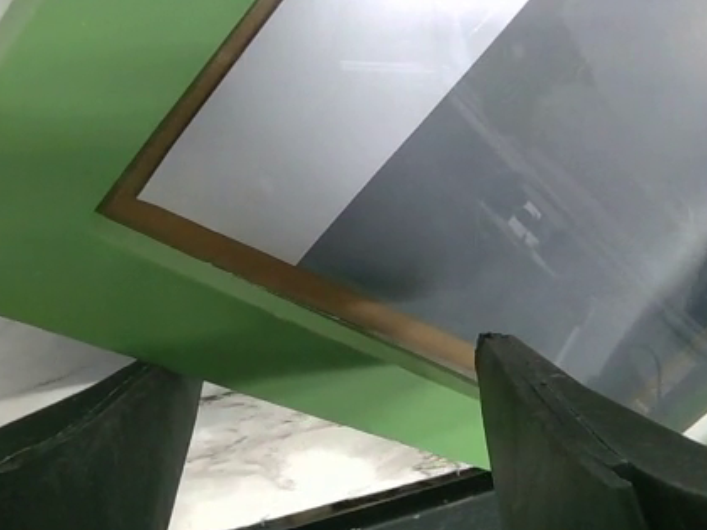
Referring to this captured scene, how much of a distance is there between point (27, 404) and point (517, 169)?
120mm

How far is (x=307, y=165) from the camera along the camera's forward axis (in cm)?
12.8

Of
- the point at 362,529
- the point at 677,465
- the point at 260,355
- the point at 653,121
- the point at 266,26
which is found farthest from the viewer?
the point at 362,529

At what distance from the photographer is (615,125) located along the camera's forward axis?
0.499ft

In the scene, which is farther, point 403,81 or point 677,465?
point 403,81

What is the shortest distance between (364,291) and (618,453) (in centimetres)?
8.3

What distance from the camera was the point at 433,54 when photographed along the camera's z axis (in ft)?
0.403

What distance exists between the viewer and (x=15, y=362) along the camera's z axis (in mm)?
136

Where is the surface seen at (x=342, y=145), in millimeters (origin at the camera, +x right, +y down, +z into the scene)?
(-2, -23, 128)

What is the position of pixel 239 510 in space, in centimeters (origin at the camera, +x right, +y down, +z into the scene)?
(-3.5, 7.5, 20.2)

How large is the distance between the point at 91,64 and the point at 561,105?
96 millimetres

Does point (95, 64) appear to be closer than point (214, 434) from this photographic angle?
Yes

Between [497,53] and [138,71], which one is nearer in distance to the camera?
[138,71]

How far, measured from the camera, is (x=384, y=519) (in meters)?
0.250

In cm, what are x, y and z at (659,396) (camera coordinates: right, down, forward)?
(11.6, 5.0, 24.5)

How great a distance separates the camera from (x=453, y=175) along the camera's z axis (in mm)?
144

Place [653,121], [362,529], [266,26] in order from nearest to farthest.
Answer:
[266,26]
[653,121]
[362,529]

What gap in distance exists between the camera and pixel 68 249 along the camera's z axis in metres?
0.107

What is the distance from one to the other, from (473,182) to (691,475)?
8.8 cm

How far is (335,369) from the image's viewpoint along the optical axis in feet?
0.474

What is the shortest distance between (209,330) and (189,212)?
0.074ft

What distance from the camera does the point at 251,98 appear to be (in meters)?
0.115

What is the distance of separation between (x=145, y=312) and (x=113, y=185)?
2.3 centimetres
